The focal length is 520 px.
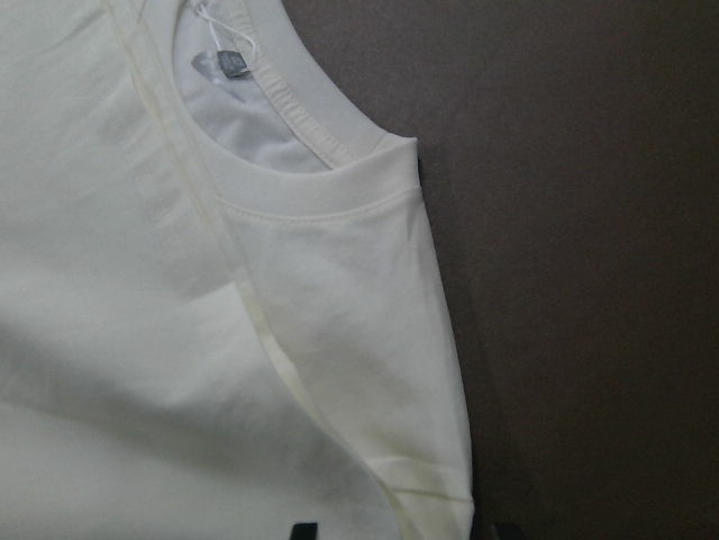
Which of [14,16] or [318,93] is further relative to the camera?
[14,16]

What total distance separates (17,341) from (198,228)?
9.0 cm

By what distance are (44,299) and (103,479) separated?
82 millimetres

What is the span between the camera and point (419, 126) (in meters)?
0.223

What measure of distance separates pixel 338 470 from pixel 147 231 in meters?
0.130

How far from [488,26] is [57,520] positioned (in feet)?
0.879

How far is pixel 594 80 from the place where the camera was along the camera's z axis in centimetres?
21.7

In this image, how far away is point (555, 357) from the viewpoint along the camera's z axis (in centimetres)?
18.7

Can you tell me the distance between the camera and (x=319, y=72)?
237mm

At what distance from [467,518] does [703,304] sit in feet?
0.367

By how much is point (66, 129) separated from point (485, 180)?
0.654 ft

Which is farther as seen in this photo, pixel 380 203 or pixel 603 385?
pixel 380 203

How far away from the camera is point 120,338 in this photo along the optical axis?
8.41 inches

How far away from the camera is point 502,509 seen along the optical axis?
175mm

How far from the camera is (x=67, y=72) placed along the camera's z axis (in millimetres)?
258

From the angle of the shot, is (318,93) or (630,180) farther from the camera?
(318,93)

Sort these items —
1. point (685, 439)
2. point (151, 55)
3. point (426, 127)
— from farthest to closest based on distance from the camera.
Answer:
point (151, 55) > point (426, 127) > point (685, 439)

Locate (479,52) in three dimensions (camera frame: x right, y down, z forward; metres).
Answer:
(0.052, -0.095, 0.230)

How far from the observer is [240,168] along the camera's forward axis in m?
0.229

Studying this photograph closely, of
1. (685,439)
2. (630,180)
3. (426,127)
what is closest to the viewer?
(685,439)

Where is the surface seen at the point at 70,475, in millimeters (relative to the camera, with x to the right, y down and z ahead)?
(-112, 80, 199)

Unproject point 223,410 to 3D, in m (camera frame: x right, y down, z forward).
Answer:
(-0.053, 0.054, 0.198)

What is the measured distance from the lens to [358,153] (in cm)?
22.2
